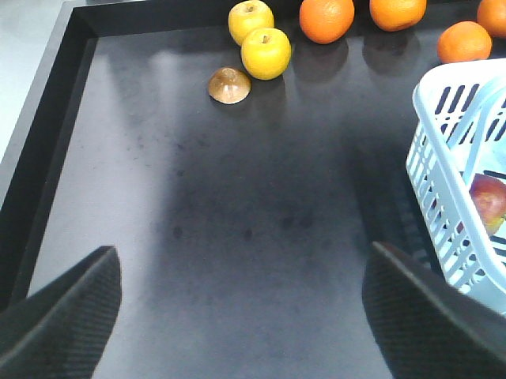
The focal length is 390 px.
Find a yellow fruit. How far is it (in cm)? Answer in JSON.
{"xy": [266, 49], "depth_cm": 60.7}
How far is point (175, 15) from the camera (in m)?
0.73
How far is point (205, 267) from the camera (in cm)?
47.3
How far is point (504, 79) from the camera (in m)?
0.44
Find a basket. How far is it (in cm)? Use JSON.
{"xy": [459, 140], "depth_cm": 49.5}
